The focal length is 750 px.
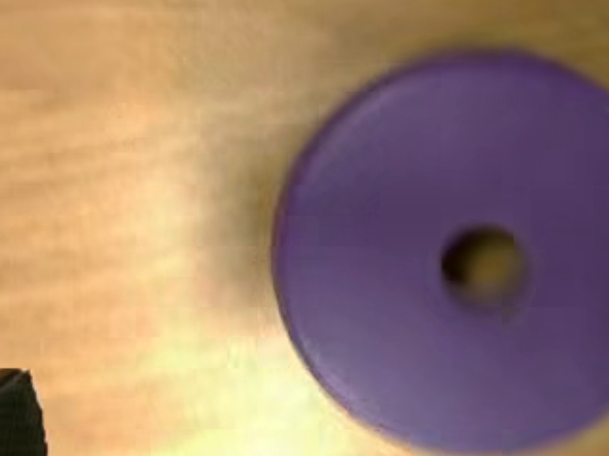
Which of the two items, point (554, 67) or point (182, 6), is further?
point (182, 6)

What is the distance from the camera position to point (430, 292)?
13.4 centimetres

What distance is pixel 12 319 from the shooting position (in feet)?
0.552

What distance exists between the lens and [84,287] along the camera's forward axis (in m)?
0.164

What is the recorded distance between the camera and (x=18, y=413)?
82 millimetres

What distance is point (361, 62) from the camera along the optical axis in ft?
0.476

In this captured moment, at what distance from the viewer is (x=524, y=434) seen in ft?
0.454

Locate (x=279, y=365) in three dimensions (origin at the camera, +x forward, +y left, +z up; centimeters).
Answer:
(16.3, 0.5, -2.9)

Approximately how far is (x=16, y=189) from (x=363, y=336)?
0.259ft

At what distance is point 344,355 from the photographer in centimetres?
13.9

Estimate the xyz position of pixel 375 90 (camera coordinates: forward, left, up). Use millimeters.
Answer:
(129, -13, 24)

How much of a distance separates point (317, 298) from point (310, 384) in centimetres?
3.3

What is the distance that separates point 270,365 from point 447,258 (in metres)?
0.046

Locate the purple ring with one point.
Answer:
(571,271)

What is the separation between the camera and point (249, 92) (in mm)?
150

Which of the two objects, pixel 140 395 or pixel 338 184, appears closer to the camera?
pixel 338 184

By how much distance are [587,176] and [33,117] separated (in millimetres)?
109
